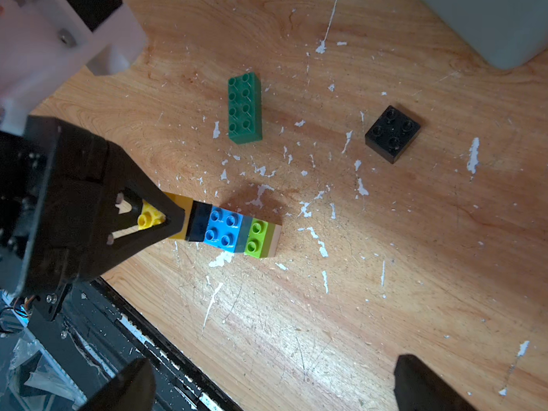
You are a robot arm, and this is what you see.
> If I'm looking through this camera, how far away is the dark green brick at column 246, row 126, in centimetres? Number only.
27.5
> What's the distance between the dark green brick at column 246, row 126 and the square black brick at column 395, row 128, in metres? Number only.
0.143
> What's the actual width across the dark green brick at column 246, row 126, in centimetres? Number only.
3.5
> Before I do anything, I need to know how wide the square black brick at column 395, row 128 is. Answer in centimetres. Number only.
3.2
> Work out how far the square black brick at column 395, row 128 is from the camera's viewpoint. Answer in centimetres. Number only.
22.3
